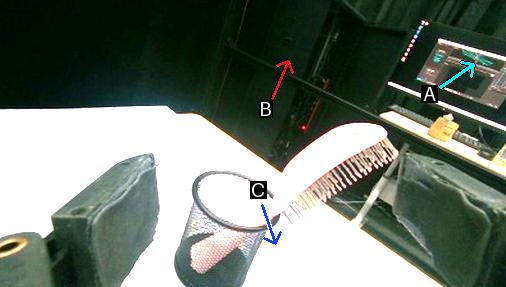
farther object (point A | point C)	point A
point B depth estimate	154 cm
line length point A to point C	144 cm
